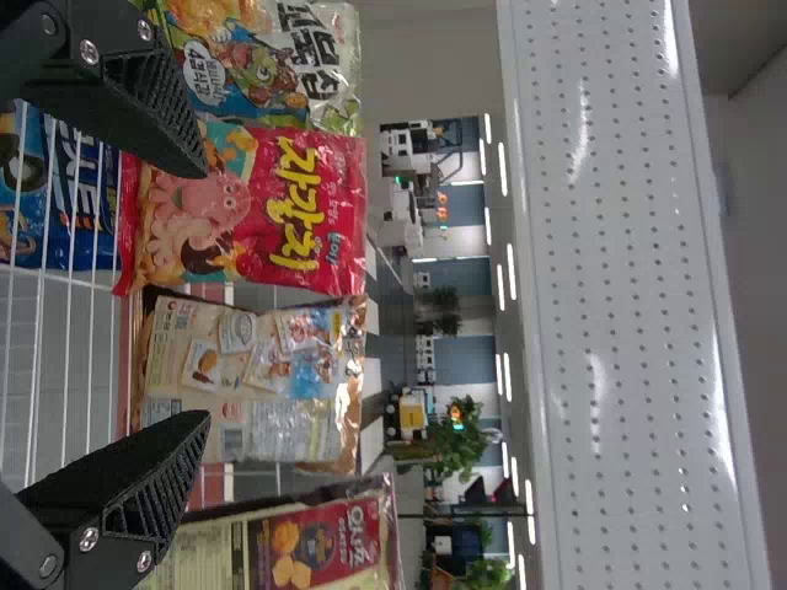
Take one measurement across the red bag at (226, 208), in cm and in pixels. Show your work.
Physical size ≈ 23.0 cm
Endpoints: (122, 207), (365, 210)
Size in the image = √((365 - 122)² + (210 - 207)²) = 243 px
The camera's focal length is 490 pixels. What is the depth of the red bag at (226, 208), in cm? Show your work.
Depth = focal length × physical size / size in the image = 490 × 23.0 / 243 = 46.4 cm
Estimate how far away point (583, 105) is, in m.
0.482
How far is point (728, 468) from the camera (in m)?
0.425
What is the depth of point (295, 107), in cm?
47.4
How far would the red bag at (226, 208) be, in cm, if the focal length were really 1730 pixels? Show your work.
Depth = focal length × physical size / size in the image = 1730 × 23.0 / 243 = 163.7 cm
